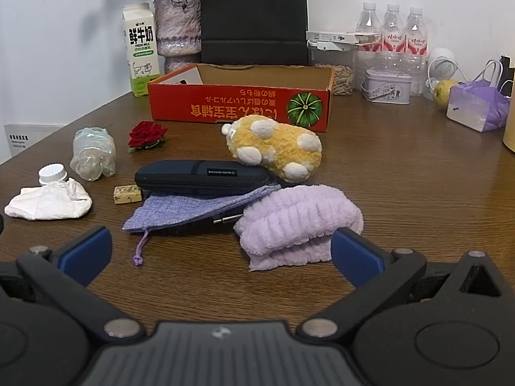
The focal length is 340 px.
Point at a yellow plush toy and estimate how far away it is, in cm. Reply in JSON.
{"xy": [290, 151], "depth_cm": 34.2}
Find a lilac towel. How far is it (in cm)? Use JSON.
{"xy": [290, 226], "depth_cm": 24.5}
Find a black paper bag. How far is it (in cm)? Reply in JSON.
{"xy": [253, 0], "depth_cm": 71.9}
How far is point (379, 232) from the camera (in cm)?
29.3
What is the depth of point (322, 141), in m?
0.500
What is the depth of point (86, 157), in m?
0.398
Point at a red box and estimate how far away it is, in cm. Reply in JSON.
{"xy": [210, 94], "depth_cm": 57.3}
